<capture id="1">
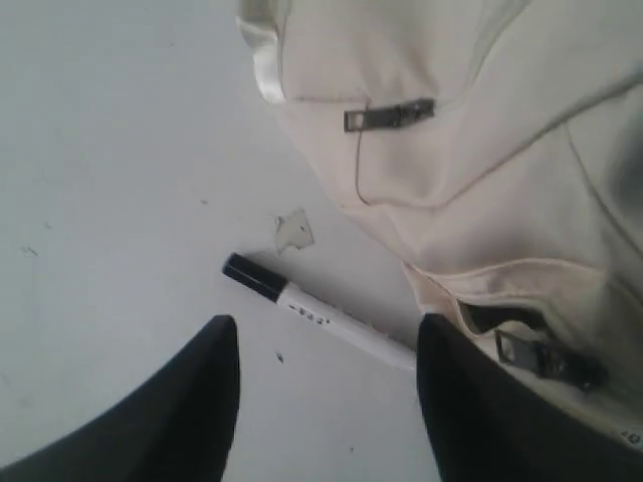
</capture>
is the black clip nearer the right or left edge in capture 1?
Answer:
Right.
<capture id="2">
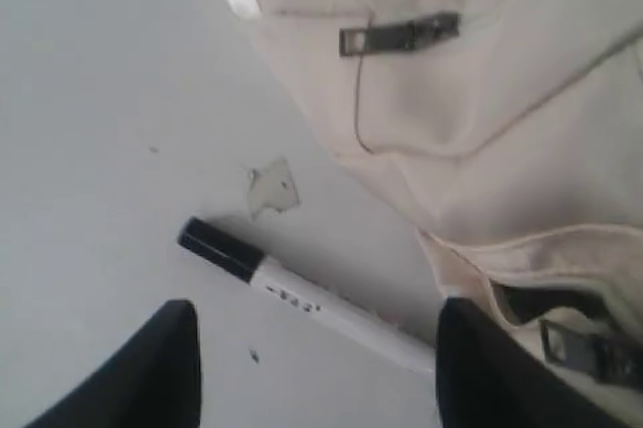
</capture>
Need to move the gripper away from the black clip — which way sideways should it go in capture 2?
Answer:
Left.
